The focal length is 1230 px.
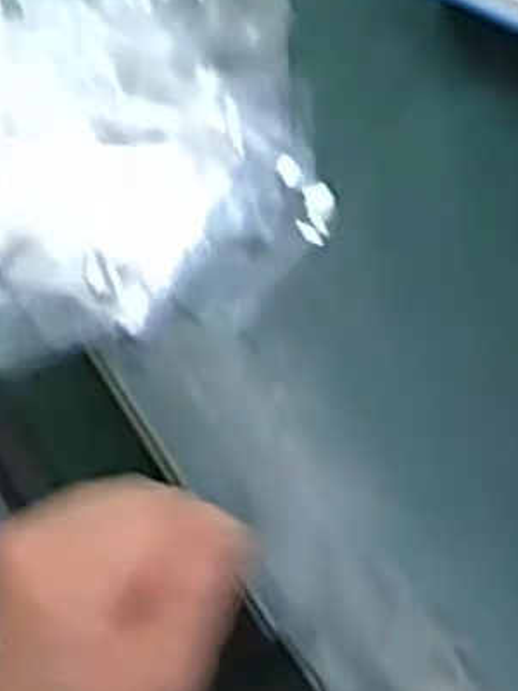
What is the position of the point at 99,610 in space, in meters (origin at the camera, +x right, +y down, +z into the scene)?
(-0.047, 0.077, 0.365)

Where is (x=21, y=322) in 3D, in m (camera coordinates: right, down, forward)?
(-0.090, -0.009, 0.464)

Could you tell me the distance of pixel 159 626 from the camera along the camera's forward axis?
0.370 meters

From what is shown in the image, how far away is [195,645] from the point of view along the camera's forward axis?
375 mm

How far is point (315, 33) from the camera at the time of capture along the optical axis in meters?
0.682

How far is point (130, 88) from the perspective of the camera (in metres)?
0.488

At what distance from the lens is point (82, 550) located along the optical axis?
37.5 cm

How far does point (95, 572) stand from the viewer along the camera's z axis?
1.207 feet

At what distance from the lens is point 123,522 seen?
0.378 m

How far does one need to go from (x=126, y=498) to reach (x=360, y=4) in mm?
384

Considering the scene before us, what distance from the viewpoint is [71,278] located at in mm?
470

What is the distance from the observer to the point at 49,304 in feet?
1.523

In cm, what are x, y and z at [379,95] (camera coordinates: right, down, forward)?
(7.1, -14.8, 72.2)
